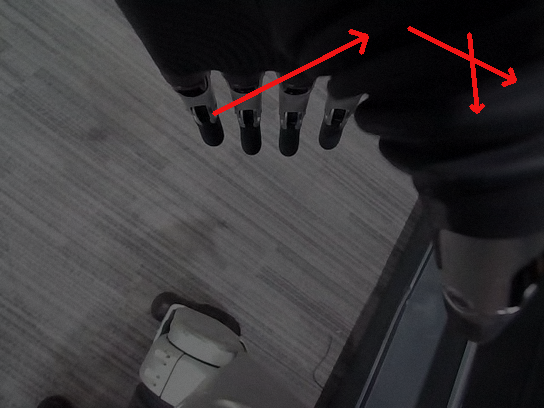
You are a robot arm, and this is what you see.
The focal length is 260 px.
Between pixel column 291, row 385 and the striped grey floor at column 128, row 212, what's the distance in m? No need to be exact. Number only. 0.51
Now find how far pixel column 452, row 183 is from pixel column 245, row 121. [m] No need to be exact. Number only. 0.13
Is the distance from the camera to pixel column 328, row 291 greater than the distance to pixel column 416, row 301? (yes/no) Yes
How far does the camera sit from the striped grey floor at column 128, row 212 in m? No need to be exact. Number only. 0.56
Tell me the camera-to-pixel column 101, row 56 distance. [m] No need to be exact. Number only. 0.61
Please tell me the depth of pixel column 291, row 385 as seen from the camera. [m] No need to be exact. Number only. 0.56
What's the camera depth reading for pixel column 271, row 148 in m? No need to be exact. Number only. 0.68
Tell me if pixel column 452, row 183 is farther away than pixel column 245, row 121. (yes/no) No
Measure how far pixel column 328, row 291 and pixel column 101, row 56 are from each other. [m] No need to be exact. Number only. 0.78
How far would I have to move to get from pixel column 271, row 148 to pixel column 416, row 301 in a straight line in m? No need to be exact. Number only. 0.48
